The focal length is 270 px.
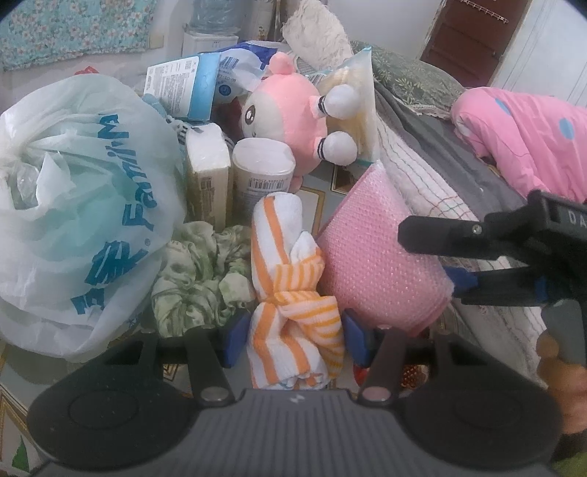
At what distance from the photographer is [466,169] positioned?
35.3 centimetres

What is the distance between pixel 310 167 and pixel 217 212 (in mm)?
95

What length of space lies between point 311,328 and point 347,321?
1.7 cm

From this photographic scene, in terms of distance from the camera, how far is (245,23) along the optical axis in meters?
1.162

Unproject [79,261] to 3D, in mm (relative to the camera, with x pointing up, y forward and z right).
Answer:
(-5, 103, -106)

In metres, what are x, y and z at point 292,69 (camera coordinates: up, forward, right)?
(0.155, 0.199, -0.003)

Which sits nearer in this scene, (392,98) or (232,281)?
(232,281)

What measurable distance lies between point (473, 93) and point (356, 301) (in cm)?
56.8

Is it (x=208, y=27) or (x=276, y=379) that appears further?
(x=208, y=27)

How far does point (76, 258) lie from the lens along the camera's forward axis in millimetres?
102

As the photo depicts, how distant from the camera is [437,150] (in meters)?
0.304

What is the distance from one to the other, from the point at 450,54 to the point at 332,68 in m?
2.604

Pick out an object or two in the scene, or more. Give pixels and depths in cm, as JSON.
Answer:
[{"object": "striped towel", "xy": [294, 312], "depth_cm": 12.5}]

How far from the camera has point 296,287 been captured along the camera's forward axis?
0.438 ft

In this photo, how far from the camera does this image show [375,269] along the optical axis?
0.470 ft

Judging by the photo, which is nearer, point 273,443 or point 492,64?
point 273,443

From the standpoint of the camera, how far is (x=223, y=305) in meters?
0.152

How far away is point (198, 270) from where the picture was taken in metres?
0.155
